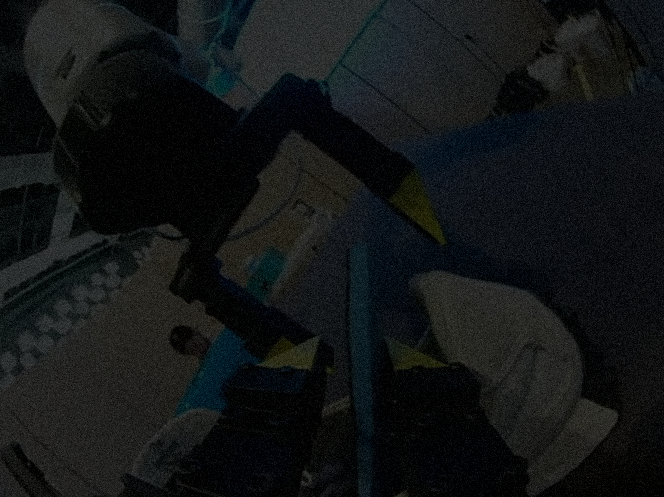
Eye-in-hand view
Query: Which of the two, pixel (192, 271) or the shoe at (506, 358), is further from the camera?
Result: pixel (192, 271)
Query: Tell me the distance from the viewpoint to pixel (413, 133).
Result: about 1972 millimeters
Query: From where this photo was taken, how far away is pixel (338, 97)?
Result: about 1883 millimeters
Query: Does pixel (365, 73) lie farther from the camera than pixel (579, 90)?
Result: yep
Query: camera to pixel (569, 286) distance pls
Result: about 144 millimeters
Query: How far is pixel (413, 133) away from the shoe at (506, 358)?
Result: about 2169 millimeters
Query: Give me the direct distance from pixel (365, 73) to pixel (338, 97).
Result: about 268 millimeters
